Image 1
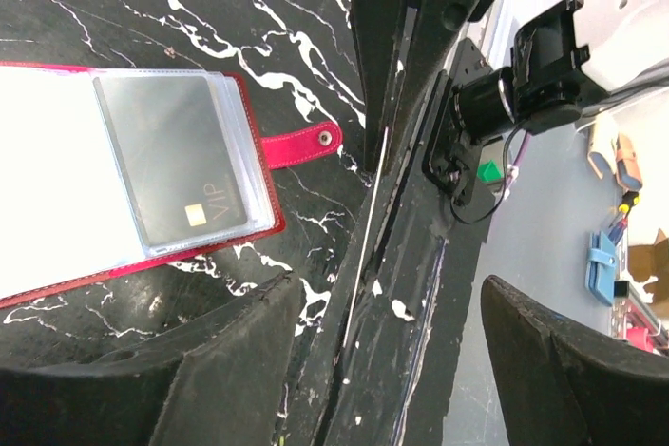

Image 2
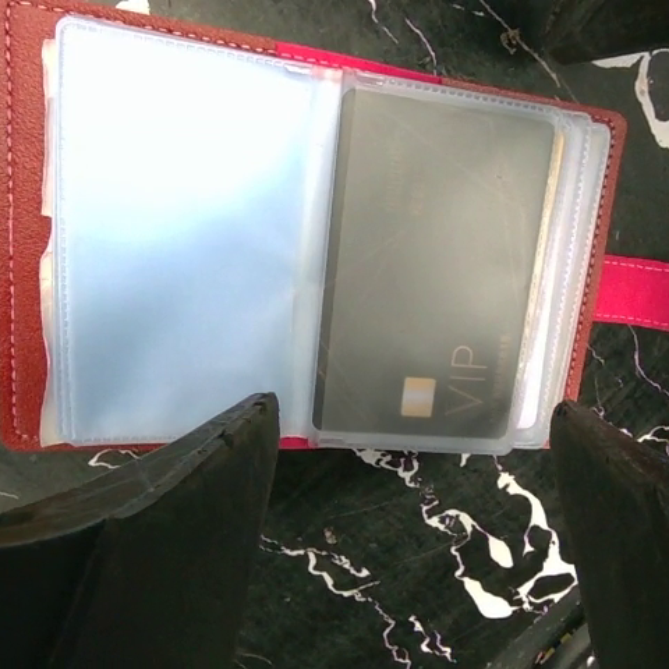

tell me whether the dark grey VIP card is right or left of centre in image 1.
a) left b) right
a) left
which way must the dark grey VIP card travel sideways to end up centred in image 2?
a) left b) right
a) left
